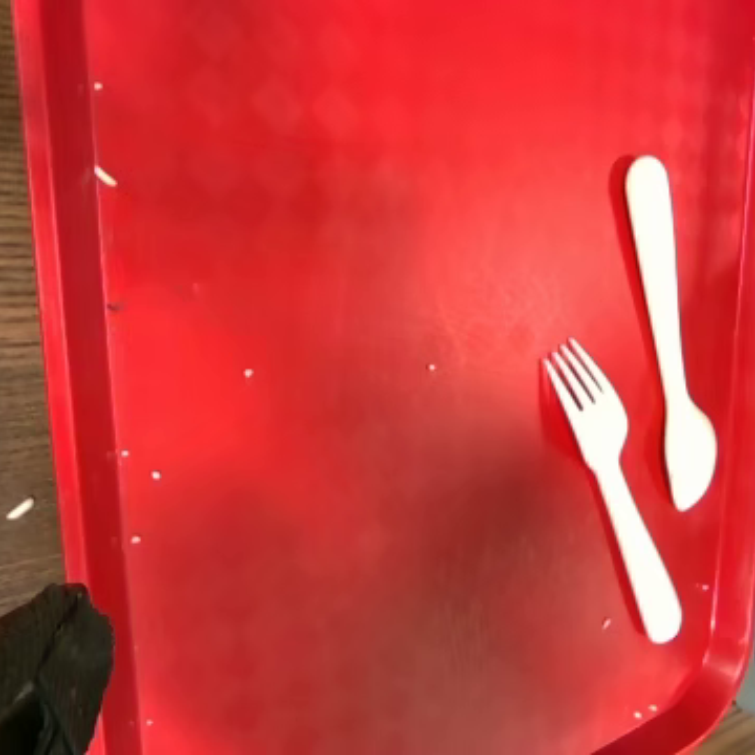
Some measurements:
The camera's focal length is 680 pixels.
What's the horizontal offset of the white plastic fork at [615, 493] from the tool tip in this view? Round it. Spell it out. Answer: Right seven centimetres.
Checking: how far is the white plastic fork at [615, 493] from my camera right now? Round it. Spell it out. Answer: Twenty-eight centimetres.
